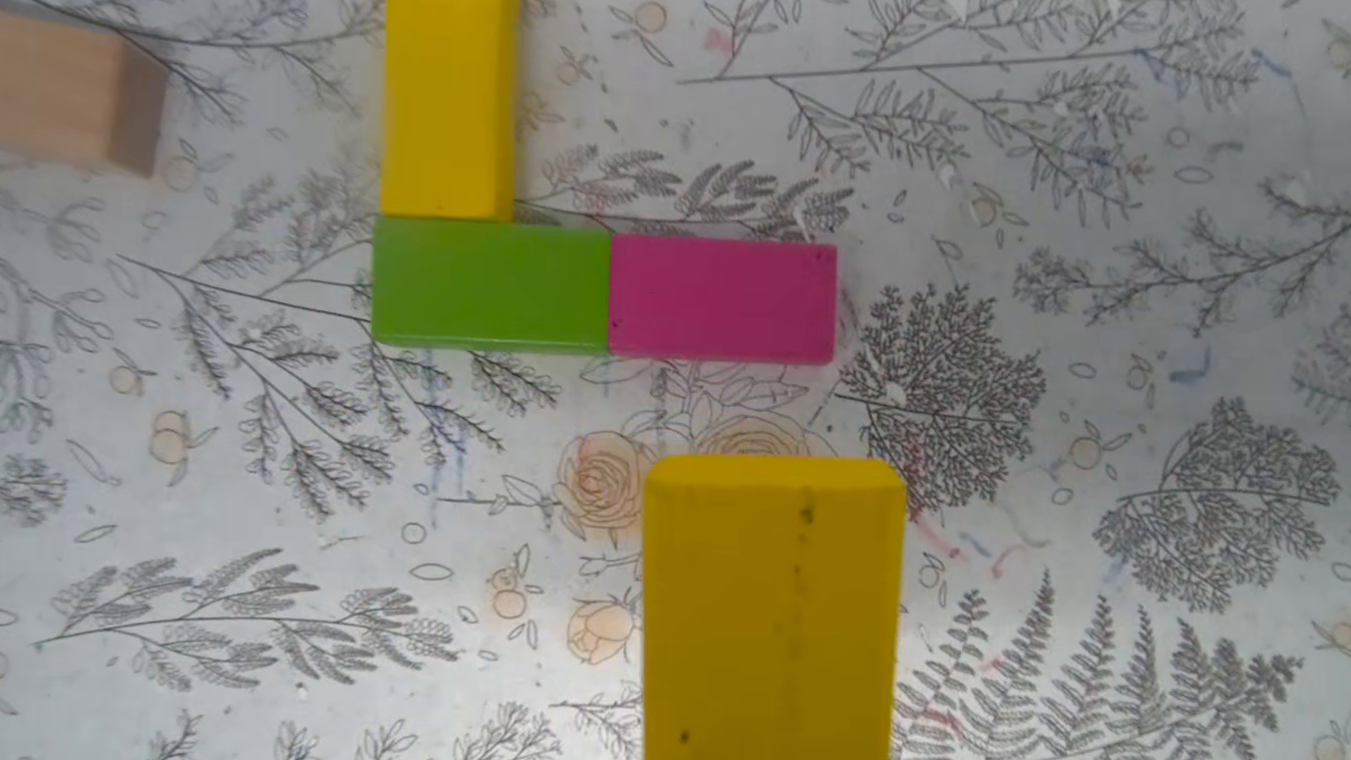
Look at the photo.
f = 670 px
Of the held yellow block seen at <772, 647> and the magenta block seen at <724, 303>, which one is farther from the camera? magenta block
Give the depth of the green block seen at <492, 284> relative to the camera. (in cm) 17.3
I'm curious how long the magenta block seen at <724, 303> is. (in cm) 6.0
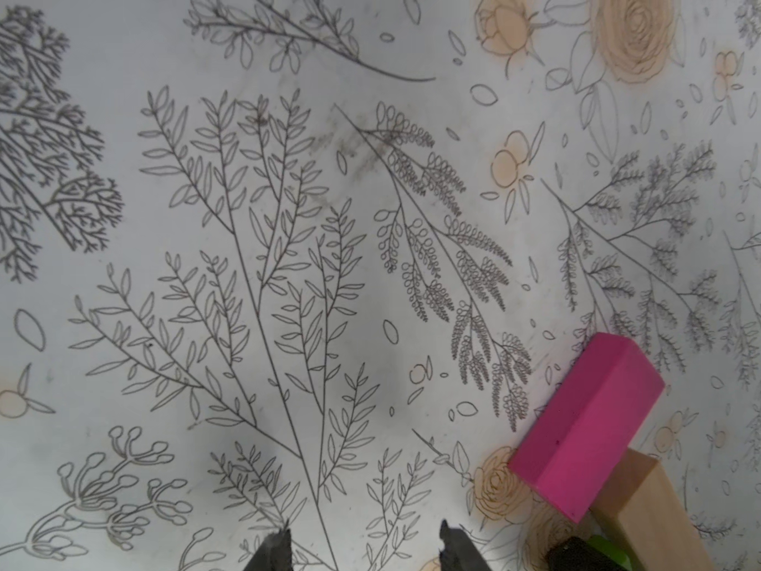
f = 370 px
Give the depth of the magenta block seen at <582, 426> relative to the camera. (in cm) 13.0
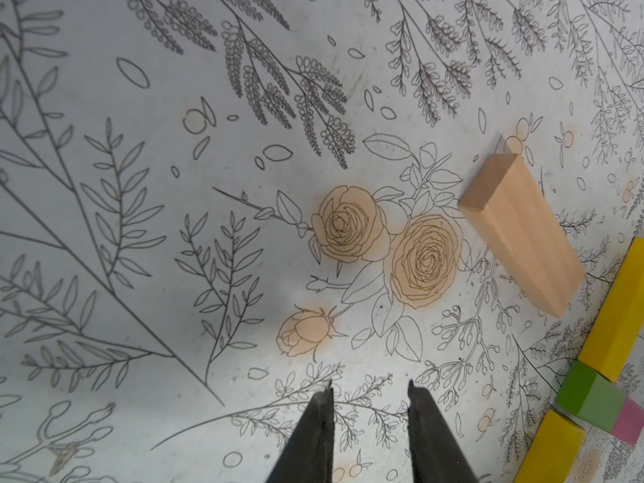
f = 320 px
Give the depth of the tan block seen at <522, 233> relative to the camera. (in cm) 14.5
